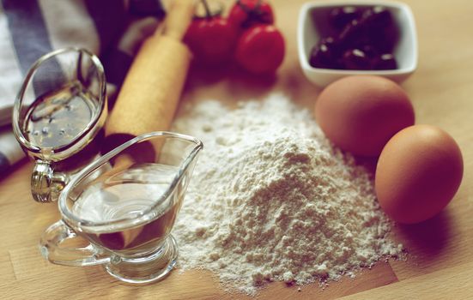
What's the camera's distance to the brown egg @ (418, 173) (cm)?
51.5
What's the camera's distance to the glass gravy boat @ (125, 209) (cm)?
52.4
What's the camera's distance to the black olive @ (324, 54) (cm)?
62.8
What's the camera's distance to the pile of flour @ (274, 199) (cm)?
52.6
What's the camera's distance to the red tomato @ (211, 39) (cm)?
65.7
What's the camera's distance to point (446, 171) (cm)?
51.8
